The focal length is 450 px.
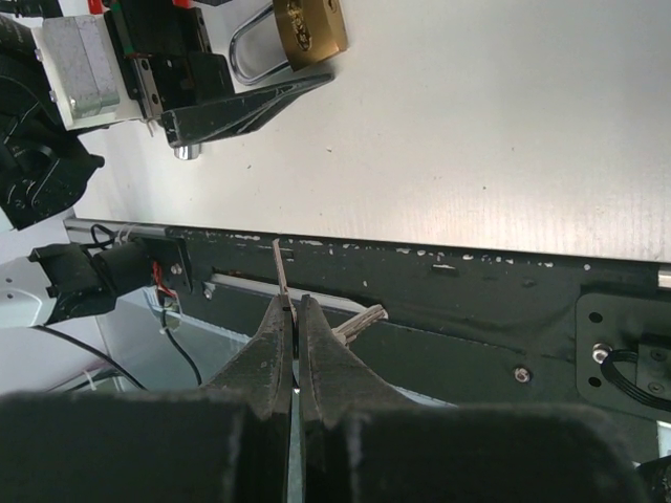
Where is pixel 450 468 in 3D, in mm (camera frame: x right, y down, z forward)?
(8, 15, 31)

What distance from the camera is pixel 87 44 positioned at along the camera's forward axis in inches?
8.30

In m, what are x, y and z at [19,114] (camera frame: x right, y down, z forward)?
(-0.206, -0.089, 0.277)

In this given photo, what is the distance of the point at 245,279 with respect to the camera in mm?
467

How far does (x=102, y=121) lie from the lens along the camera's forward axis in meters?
0.231

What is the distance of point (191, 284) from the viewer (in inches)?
21.16

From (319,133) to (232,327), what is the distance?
0.264 m

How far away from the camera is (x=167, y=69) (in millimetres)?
266

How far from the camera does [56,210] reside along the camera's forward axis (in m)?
0.343

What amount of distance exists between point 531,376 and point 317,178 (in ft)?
0.673

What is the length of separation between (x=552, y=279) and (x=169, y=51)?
10.33 inches

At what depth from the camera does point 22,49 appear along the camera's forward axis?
0.254m

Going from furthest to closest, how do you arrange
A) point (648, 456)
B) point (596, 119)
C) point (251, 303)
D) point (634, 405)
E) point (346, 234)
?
point (251, 303), point (346, 234), point (634, 405), point (596, 119), point (648, 456)

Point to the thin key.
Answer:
(280, 267)

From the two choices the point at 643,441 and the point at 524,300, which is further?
the point at 524,300

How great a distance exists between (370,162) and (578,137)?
13.1 cm

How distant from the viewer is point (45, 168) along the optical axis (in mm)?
317

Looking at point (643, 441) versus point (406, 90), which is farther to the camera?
point (406, 90)
